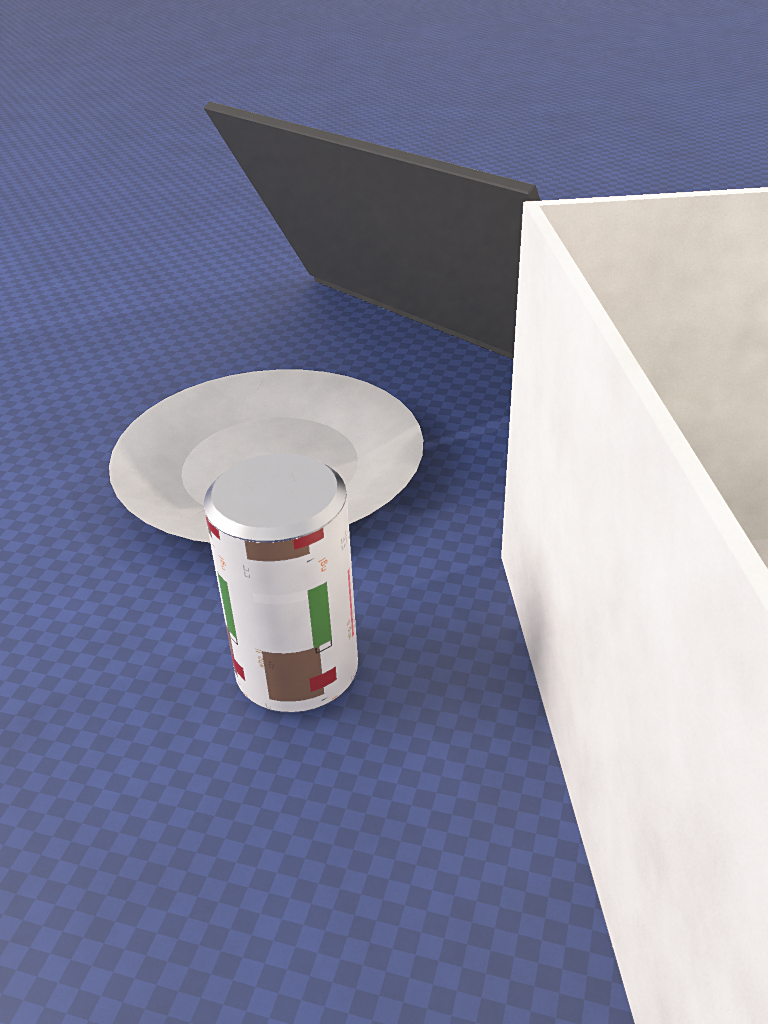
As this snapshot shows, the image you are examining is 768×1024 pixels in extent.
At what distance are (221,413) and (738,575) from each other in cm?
52.1

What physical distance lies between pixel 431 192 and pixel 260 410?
0.665 feet

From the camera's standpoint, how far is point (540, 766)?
1.468 ft

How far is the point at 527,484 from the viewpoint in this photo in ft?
1.563

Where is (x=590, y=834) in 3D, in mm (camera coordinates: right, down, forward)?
(89, 139, 400)

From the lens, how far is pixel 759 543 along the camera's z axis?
56.9 centimetres

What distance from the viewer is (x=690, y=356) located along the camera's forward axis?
19.24 inches

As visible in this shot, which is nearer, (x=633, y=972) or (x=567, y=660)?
(x=633, y=972)

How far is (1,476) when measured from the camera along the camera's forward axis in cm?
65.6

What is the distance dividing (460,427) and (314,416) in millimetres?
110

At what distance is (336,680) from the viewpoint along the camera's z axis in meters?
0.472

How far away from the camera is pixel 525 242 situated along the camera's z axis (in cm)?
43.9

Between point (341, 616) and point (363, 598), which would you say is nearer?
point (341, 616)

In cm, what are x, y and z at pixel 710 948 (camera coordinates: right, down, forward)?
(9.5, 12.7, 26.8)

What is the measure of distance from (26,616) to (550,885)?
0.330 m

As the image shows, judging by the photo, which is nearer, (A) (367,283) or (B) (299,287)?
(A) (367,283)

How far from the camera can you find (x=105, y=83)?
1584 millimetres
